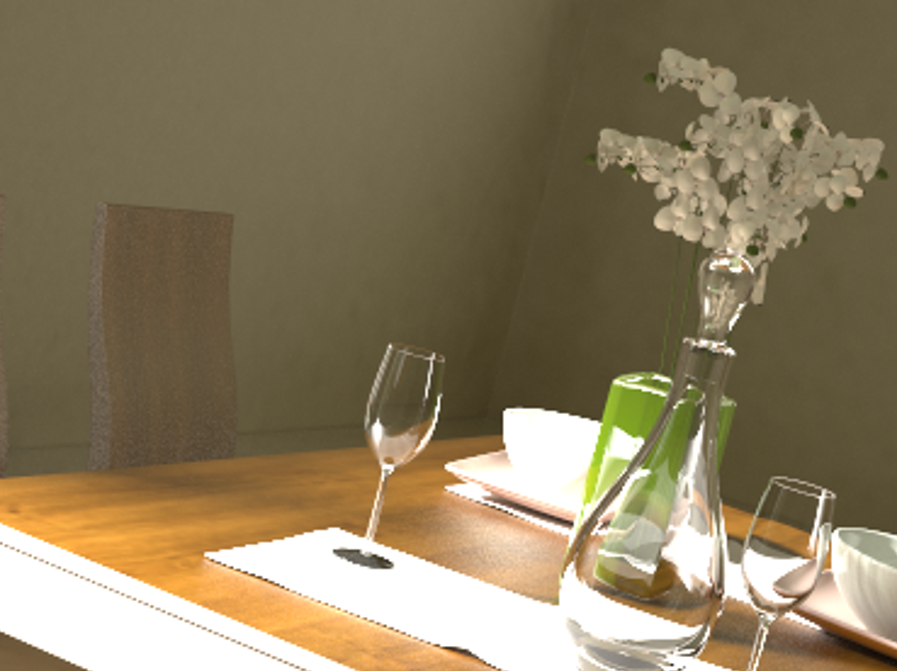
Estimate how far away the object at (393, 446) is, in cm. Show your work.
Edges: (414, 348), (369, 566)
Real span ≈ 23.7 cm
Apparent span = √((414 − 369)² + (566 − 348)²) = 223 px
Focal length ≈ 2160 px
Distance = focal length × real span ÷ apparent span = 2160 × 23.7 ÷ 223 = 229.6 cm
